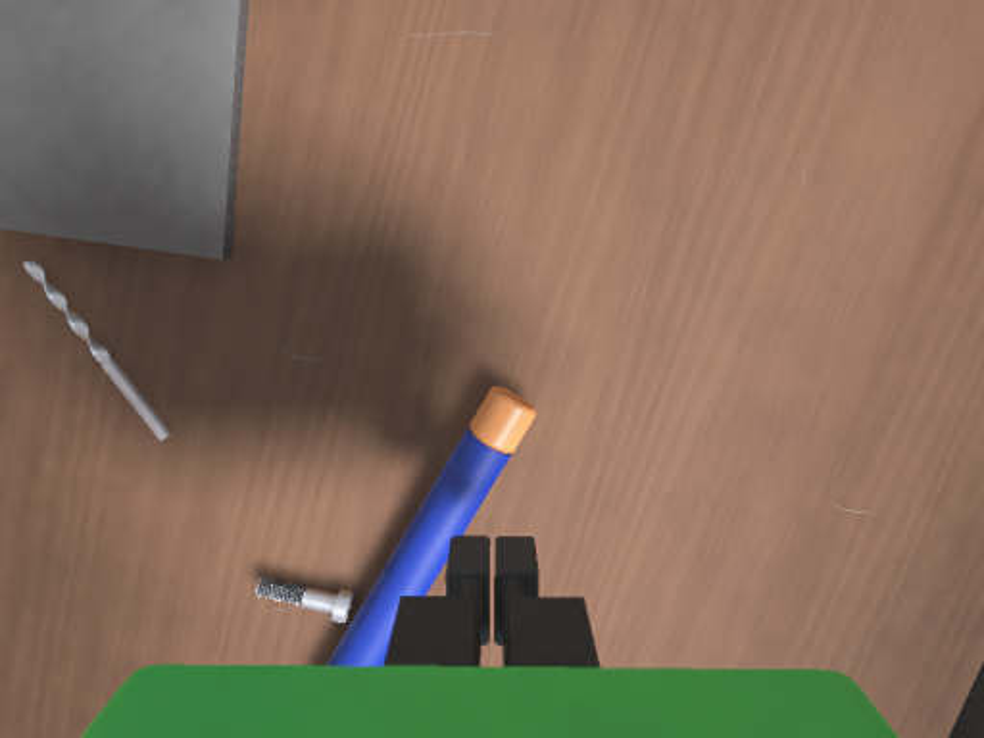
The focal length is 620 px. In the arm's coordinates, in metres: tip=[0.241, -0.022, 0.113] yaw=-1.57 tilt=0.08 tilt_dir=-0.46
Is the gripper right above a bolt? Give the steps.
Bolt: pixel (308, 596)
Spot straight below the gripper: (487, 496)
Offset right in the picture ≈ -0.053 m
Offset up in the picture ≈ -0.028 m
Picture right, in the arm's axes = (cos(yaw), sin(yaw)) = (cos(-1.57), sin(-1.57)) = (0.001, -1.000)
Picture up, in the arm's axes = (-sin(yaw), cos(yaw)) = (1.000, 0.001)
Move = offset right · picture right + offset up · picture up = -0.053 · (0.001, -1.000) + (-0.028) · (1.000, 0.001) = (-0.028, 0.053) m
Goal = tip + move = (0.241, -0.022) + (-0.028, 0.053) = (0.213, 0.031) m
Length of the move = √((-0.028)² + 0.053²) = 0.060 m
Lined up (within 0.02 m)? 0.060 ≥ 0.02, so no
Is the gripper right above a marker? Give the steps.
Marker: pixel (439, 523)
Spot straight below the gripper: (487, 496)
Offset right in the picture ≈ -0.014 m
Offset up in the picture ≈ -0.002 m
Picture right, in the arm's axes = (cos(yaw), sin(yaw)) = (cos(-1.57), sin(-1.57)) = (0.001, -1.000)
Picture up, in the arm's axes = (-sin(yaw), cos(yaw)) = (1.000, 0.001)
Move = offset right · picture right + offset up · picture up = -0.014 · (0.001, -1.000) + (-0.002) · (1.000, 0.001) = (-0.002, 0.014) m
Goal = tip + move = (0.241, -0.022) + (-0.002, 0.014) = (0.239, -0.008) m
Length of the move = √((-0.002)² + 0.014²) = 0.014 m
Lined up (within 0.02 m)? 0.014 < 0.02, so yes
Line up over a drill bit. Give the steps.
Drill bit: pixel (100, 354)
Spot straight below the gripper: (487, 496)
Offset right in the picture ≈ -0.109 m
Offset up in the picture ≈ 0.043 m
Picture right, in the arm's axes = (cos(yaw), sin(yaw)) = (cos(-1.57), sin(-1.57)) = (0.001, -1.000)
Picture up, in the arm's axes = (-sin(yaw), cos(yaw)) = (1.000, 0.001)
Move = offset right · picture right + offset up · picture up = -0.109 · (0.001, -1.000) + 0.043 · (1.000, 0.001) = (0.043, 0.109) m
Goal = tip + move = (0.241, -0.022) + (0.043, 0.109) = (0.284, 0.087) m
Length of the move = √(0.043² + 0.109²) = 0.117 m
Lined up to begin with (within 0.02 m)? 0.117 ≥ 0.02, so no
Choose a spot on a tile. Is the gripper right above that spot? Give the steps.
Tile: pixel (123, 122)
Spot straight below the gripper: (487, 496)
Offset right in the picture ≈ -0.095 m
Offset up in the picture ≈ 0.104 m
Picture right, in the arm's axes = (cos(yaw), sin(yaw)) = (cos(-1.57), sin(-1.57)) = (0.001, -1.000)
Picture up, in the arm's axes = (-sin(yaw), cos(yaw)) = (1.000, 0.001)
Move = offset right · picture right + offset up · picture up = -0.095 · (0.001, -1.000) + 0.104 · (1.000, 0.001) = (0.104, 0.095) m
Goal = tip + move = (0.241, -0.022) + (0.104, 0.095) = (0.345, 0.073) m
Length of the move = √(0.104² + 0.095²) = 0.141 m
Lined up (within 0.02 m)? 0.141 ≥ 0.02, so no
